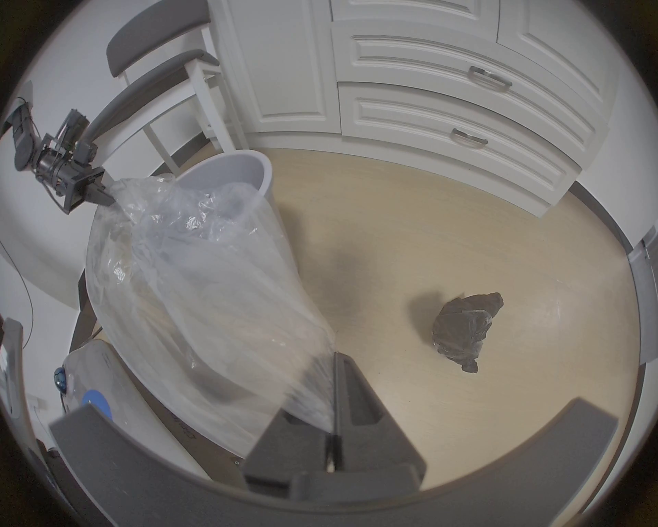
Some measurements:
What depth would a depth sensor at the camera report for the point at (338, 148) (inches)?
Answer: 23.3 inches.
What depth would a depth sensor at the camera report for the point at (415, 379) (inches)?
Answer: 10.4 inches.
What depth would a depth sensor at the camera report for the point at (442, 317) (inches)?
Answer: 8.1 inches.
